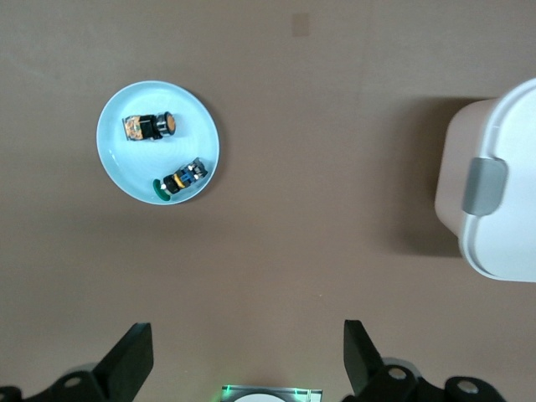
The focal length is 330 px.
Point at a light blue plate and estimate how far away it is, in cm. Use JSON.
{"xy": [198, 126], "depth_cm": 48.9}
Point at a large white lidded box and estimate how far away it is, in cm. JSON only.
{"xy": [494, 193], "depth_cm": 35.5}
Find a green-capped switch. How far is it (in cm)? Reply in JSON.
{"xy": [180, 180], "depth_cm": 47.6}
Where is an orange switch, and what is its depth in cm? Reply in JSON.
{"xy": [151, 128], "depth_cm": 46.5}
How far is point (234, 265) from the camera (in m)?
0.556
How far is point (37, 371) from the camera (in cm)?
62.7
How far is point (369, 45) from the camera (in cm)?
45.7
